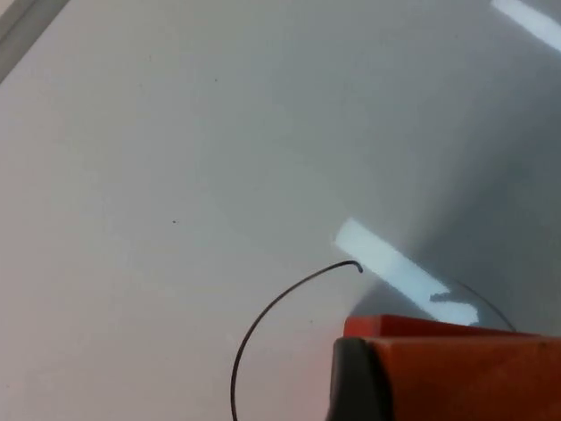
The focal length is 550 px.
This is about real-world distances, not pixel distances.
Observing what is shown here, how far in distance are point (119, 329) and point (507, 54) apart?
192 mm

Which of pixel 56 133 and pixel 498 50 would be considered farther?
pixel 498 50

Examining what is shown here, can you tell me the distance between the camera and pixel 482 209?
218mm

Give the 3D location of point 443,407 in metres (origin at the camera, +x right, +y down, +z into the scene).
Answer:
(0.031, 0.037, 0.104)

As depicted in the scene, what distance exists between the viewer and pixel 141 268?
0.20 m

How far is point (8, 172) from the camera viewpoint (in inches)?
8.21

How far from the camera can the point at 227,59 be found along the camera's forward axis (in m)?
0.23

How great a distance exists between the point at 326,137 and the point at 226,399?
10.7 cm

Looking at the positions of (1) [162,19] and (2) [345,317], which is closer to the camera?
(2) [345,317]

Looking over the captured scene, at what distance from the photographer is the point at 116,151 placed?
0.699 ft

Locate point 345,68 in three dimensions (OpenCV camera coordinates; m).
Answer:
(0.027, -0.059, 0.227)

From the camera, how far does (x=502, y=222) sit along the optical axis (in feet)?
0.71

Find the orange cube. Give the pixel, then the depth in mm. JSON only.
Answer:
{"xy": [475, 376], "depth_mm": 105}

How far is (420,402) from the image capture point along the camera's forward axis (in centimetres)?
10.4

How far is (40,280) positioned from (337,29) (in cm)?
15.3

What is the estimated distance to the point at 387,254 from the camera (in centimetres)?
21.1

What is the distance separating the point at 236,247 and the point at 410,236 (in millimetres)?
68

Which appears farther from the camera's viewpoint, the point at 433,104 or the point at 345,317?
the point at 433,104
